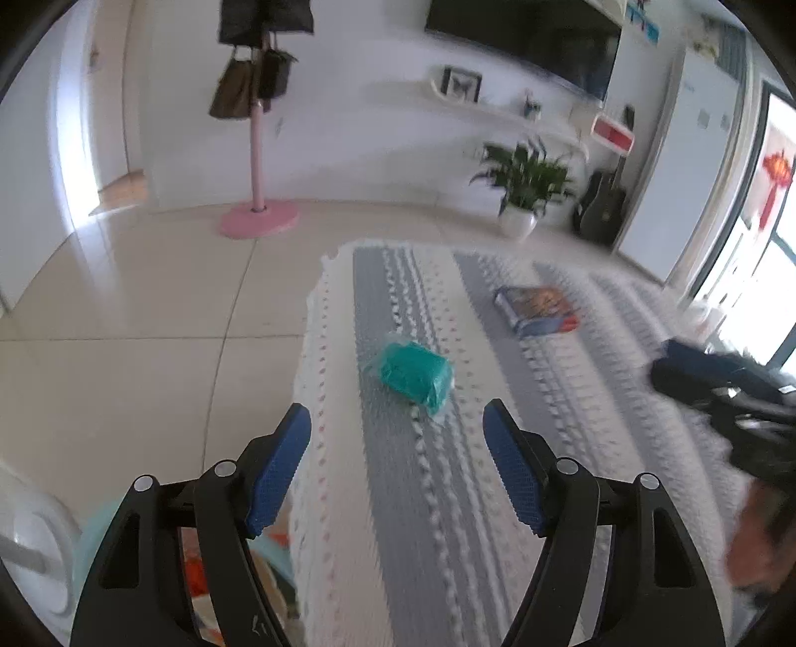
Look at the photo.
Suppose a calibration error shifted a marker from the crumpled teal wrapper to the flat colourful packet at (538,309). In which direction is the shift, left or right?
right
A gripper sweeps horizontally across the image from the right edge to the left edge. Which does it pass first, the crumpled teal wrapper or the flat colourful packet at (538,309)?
the flat colourful packet
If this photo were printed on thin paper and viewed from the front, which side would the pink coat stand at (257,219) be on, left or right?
left
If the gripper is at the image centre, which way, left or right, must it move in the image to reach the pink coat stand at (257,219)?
left
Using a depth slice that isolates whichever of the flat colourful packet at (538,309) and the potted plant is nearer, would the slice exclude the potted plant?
yes
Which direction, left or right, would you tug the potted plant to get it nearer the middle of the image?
left
